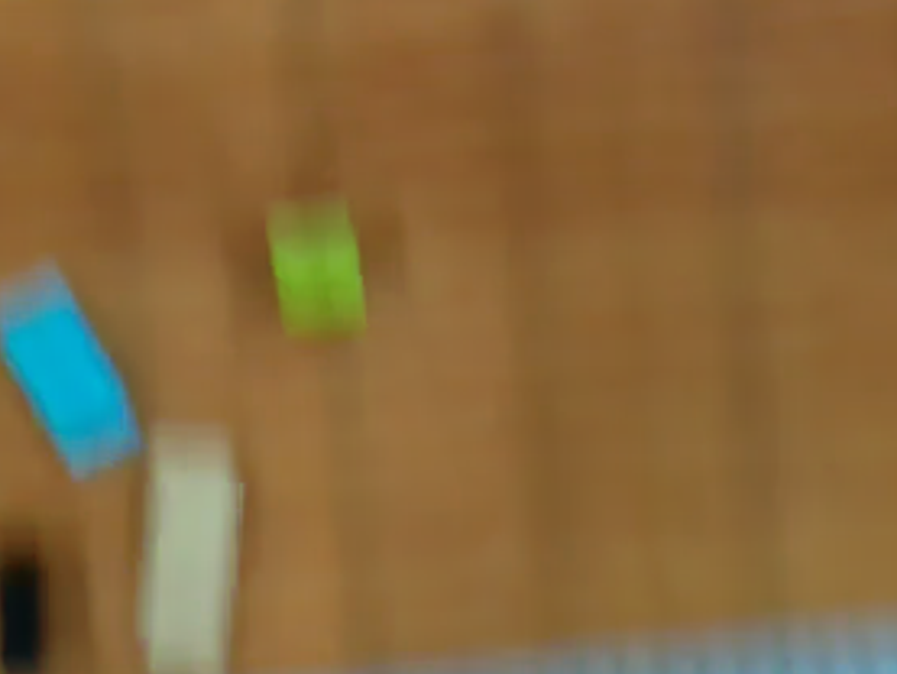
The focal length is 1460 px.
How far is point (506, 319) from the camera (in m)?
0.29
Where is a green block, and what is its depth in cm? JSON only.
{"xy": [315, 260], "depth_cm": 27.7}
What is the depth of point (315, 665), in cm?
29.9
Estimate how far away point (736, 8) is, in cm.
28.2
